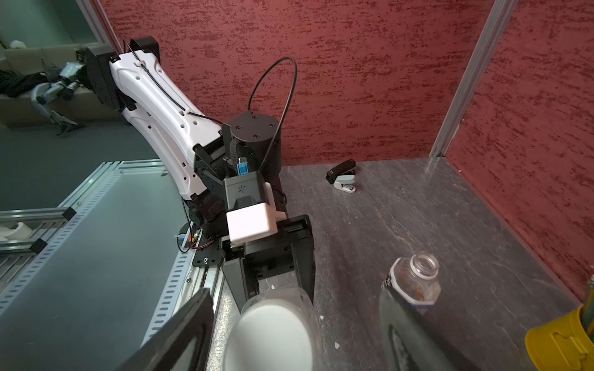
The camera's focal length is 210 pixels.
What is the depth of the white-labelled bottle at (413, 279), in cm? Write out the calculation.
Real size ≈ 6.2 cm
Edge pixels: (388, 282), (437, 278)
Size in the image = sqrt((437 - 388)^2 + (282 - 278)^2) = 49 px
Depth = focal length * real size / size in the image = 210 * 6.2 / 49 = 26.6 cm
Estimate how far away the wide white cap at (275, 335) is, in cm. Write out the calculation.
Real size ≈ 3.5 cm
Edge pixels: (229, 335), (310, 335)
Size in the image = 310 - 229 = 81 px
Depth = focal length * real size / size in the image = 210 * 3.5 / 81 = 9.1 cm
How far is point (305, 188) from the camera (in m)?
0.671
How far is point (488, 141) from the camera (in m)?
0.606
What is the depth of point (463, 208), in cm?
58.0
